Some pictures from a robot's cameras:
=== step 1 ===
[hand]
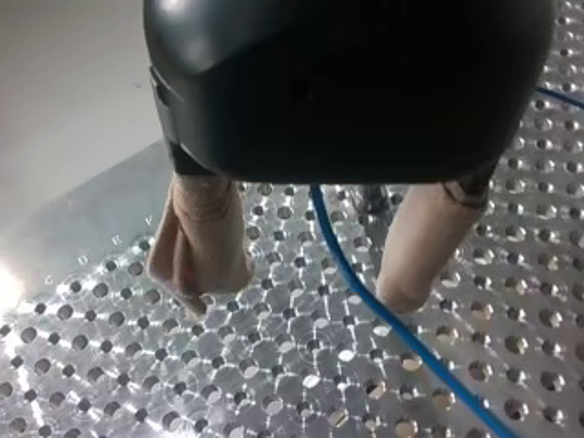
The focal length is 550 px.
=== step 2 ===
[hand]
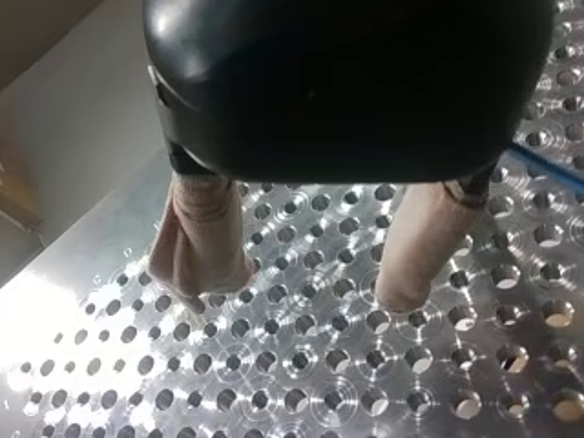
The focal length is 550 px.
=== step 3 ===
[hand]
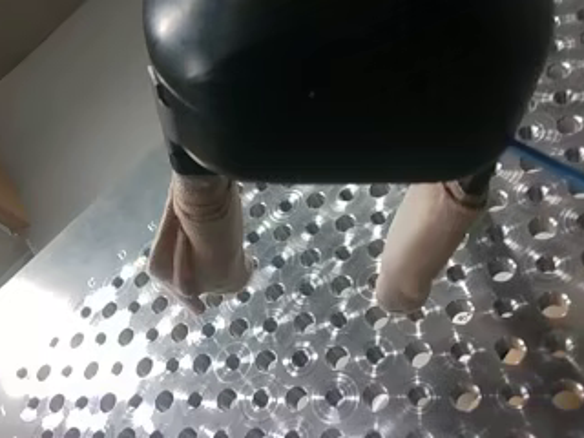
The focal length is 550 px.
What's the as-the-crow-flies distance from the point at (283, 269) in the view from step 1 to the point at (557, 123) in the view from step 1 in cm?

Roughly 16.7 centimetres.

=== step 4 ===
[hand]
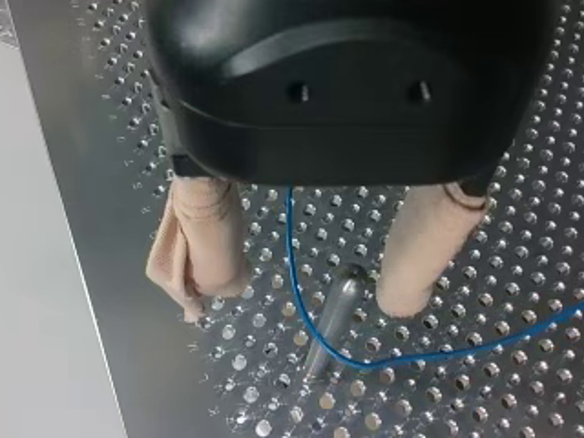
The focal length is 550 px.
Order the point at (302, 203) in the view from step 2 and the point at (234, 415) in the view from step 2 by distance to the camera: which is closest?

The point at (234, 415) in the view from step 2.

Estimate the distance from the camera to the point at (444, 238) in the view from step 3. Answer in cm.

Roughly 13.3 centimetres.

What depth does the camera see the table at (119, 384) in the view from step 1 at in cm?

Roughly 25.3 centimetres.

